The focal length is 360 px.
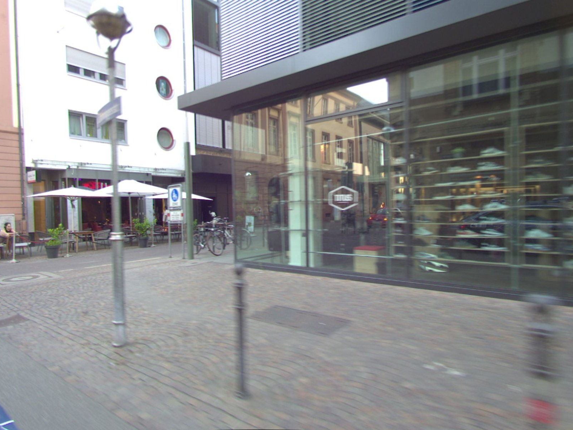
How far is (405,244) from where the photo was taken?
7.58m

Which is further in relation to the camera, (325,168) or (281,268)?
(281,268)

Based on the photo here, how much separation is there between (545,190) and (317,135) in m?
4.20

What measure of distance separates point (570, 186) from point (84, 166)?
57.0 ft

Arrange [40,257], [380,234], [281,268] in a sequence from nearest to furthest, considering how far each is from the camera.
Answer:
[281,268], [380,234], [40,257]

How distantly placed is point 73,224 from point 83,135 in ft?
13.7

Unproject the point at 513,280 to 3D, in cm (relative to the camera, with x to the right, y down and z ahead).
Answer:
(333, 94, 553)

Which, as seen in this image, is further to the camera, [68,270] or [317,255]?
[68,270]

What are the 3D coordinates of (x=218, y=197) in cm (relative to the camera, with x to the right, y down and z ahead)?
(-449, -112, 2322)

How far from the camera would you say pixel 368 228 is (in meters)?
11.0

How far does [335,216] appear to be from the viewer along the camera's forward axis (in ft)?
28.3

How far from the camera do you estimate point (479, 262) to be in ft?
18.7

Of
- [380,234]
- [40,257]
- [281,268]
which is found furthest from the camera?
[40,257]

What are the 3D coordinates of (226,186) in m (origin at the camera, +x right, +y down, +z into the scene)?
(-4.03, -1.87, 23.93)

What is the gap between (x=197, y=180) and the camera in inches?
853

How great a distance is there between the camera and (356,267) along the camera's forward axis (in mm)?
7352

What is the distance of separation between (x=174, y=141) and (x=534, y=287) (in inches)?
743

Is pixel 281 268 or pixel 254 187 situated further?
pixel 254 187

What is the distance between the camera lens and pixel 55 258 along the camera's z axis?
11664 millimetres

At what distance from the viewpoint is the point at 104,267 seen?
945cm

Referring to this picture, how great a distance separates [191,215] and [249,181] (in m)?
12.3

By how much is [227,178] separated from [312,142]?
657 inches

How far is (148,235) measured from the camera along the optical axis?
51.4 ft
